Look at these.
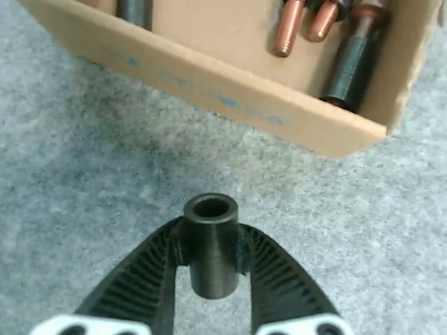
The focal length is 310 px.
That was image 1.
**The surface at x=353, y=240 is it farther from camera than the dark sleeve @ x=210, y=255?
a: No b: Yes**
b

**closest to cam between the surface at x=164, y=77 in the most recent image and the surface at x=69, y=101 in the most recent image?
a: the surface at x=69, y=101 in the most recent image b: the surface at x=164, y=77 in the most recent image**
b

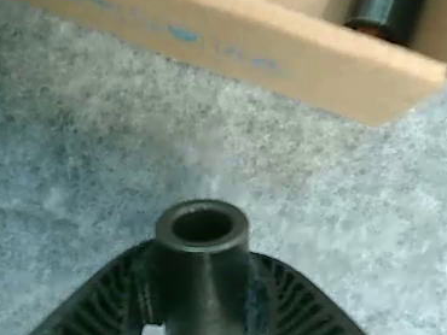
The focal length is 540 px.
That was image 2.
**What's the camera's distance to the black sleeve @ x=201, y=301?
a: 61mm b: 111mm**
b

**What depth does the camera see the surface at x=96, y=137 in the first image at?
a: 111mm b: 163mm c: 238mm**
b

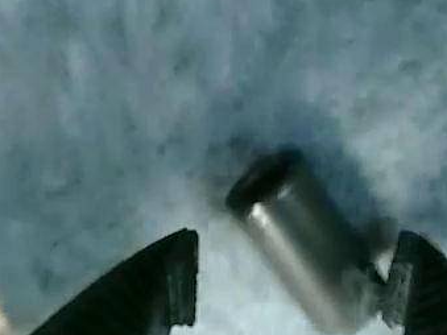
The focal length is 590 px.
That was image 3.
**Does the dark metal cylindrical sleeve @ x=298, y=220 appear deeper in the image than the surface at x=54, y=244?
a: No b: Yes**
a

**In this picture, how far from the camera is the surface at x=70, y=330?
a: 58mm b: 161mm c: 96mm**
c

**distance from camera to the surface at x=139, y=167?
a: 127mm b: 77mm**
a

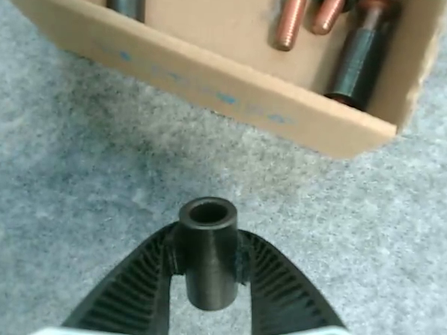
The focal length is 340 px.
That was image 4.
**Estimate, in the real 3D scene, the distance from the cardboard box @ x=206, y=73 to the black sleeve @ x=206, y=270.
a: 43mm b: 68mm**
b

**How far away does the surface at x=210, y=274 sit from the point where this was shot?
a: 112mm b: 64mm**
a

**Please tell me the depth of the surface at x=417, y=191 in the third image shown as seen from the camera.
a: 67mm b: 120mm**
b

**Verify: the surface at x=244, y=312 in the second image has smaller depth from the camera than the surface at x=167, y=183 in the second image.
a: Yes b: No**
a

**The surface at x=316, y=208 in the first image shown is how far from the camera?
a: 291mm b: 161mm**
b

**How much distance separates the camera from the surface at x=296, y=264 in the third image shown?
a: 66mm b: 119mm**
b

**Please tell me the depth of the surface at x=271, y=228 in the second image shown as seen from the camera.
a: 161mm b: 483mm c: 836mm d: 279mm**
a

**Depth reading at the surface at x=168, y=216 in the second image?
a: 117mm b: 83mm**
a

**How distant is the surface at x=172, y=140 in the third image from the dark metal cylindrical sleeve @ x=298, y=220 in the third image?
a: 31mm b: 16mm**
a

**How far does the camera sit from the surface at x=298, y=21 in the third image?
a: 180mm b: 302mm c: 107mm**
c

